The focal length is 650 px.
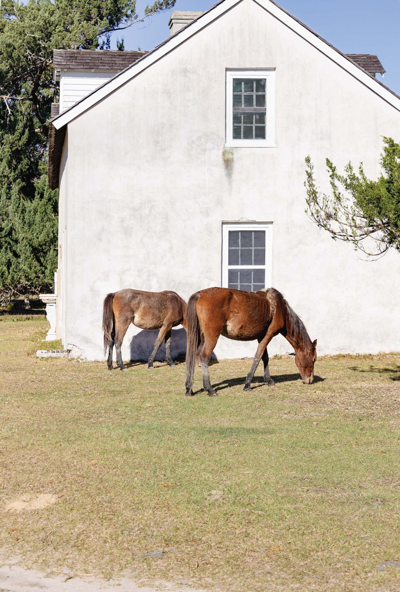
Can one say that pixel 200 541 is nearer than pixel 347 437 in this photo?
Yes

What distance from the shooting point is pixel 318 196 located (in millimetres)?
13922

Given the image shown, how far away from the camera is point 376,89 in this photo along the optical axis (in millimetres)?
14133

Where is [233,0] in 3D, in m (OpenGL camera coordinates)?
(0.71, 6.23, -13.69)

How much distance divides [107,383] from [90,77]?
931cm

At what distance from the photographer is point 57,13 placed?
97.9 feet

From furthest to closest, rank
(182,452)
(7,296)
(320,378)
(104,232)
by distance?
(7,296) > (104,232) > (320,378) > (182,452)

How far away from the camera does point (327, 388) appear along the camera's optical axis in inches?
419

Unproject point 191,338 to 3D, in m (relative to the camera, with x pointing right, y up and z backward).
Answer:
(-0.12, -0.65, -9.86)

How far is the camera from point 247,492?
556cm

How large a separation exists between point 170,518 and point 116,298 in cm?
785

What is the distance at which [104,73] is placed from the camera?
1691cm

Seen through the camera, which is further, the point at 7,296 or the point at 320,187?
the point at 7,296

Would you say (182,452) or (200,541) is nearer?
(200,541)

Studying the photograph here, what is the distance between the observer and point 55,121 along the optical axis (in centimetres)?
1339

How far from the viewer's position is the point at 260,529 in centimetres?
477

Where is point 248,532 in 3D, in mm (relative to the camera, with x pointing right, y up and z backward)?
(351, -1724, -4727)

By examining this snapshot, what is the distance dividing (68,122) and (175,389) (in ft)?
20.8

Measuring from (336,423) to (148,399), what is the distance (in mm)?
3006

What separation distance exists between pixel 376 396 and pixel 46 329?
12812mm

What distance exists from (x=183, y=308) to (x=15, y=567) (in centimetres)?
905

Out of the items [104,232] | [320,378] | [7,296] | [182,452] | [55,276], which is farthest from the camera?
[7,296]

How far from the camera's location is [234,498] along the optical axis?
17.8ft
